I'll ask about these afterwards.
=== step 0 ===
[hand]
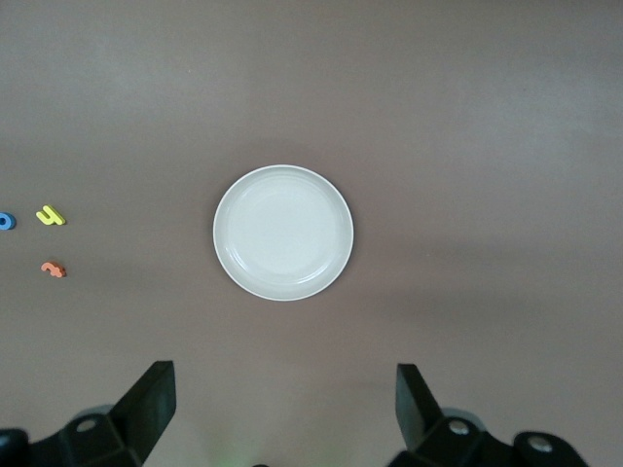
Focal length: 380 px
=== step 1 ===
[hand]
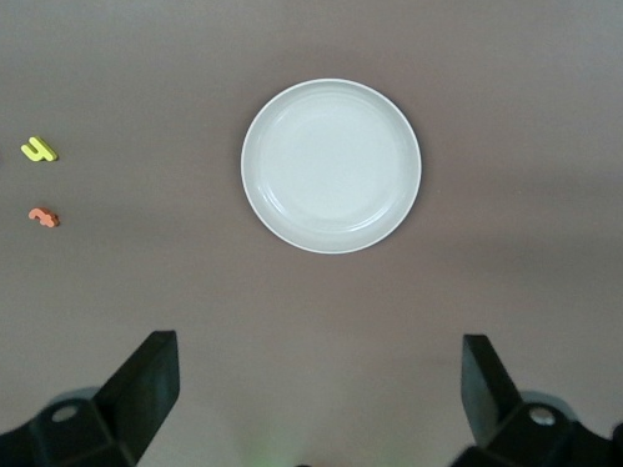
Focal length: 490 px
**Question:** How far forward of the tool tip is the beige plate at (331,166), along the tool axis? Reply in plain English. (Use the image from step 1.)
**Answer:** Approximately 39.6 centimetres.

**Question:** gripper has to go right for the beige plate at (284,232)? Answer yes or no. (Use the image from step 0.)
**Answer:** No.

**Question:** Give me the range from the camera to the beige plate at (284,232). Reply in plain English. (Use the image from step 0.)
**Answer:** Looks like 55.5 centimetres.

